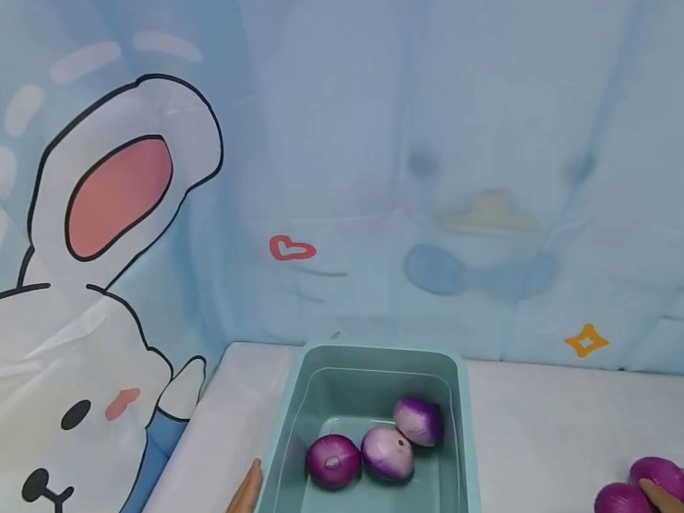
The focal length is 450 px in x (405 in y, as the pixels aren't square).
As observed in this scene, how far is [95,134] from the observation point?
487 mm

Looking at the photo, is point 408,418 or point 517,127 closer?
point 517,127

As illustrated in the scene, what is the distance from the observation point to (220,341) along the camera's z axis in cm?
84.5

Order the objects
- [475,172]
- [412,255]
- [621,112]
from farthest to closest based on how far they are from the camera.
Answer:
[412,255], [475,172], [621,112]

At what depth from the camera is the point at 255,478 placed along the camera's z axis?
45.4 cm

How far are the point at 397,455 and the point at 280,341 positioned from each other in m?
0.374

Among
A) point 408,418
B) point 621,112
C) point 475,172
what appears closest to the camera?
point 621,112

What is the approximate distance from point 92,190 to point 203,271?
0.873ft

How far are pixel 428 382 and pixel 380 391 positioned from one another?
0.243ft

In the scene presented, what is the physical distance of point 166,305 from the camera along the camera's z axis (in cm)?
63.2

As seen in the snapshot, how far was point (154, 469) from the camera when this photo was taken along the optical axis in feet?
2.069

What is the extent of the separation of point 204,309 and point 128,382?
21.5cm

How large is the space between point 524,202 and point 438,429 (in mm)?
360

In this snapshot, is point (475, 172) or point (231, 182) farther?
point (231, 182)

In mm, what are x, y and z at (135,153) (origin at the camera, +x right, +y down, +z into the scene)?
(-237, -130, 528)

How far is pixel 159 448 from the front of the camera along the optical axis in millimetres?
654

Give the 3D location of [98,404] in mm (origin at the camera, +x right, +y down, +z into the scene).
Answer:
(-290, 195, 526)

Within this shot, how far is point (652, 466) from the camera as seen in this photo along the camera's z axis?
1.883 feet

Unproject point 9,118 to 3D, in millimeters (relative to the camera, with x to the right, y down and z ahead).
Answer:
(-293, -135, 409)

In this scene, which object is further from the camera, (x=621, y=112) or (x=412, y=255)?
(x=412, y=255)

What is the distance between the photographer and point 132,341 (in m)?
0.563

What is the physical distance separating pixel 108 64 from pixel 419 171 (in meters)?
0.364

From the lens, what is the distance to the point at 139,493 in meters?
0.593
